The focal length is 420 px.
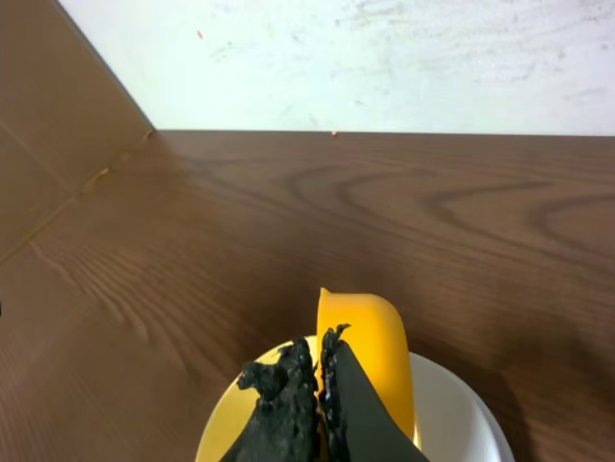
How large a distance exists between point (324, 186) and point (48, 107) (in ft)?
1.990

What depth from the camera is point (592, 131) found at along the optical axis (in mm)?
364

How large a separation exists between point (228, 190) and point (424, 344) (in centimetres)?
37.3

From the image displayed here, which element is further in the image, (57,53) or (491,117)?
(57,53)

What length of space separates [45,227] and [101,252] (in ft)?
0.877

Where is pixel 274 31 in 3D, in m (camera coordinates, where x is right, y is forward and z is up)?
(-0.039, 0.500, 0.242)

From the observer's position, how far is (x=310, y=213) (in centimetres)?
46.4

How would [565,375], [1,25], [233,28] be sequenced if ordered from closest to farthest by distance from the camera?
[565,375]
[233,28]
[1,25]

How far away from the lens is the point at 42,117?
0.767 meters

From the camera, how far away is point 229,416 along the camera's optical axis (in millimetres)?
237

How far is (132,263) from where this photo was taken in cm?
55.9

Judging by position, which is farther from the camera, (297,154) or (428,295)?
(297,154)

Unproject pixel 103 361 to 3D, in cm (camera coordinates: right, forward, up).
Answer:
(-21.8, 44.1, -13.9)

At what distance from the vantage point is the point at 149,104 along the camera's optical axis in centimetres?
85.0

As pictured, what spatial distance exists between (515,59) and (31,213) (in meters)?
0.833

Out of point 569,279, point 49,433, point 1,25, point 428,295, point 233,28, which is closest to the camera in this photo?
point 569,279

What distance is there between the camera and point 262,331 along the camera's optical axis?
374 mm

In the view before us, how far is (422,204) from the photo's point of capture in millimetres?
399

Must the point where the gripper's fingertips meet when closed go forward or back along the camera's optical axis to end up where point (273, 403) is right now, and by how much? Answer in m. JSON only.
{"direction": "back", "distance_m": 0.023}

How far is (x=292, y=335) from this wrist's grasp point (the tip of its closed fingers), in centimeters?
26.8

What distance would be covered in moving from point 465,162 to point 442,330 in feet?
0.623

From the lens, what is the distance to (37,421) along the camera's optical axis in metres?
0.417

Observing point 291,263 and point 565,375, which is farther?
point 291,263

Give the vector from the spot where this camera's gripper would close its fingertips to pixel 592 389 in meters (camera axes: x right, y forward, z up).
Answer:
(0.163, 0.141, -0.056)

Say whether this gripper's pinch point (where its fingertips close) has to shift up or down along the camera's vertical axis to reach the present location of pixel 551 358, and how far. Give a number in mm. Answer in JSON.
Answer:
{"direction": "down", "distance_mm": 45}

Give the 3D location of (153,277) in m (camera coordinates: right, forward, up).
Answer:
(-0.190, 0.512, -0.058)

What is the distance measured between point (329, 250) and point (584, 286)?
21.2 centimetres
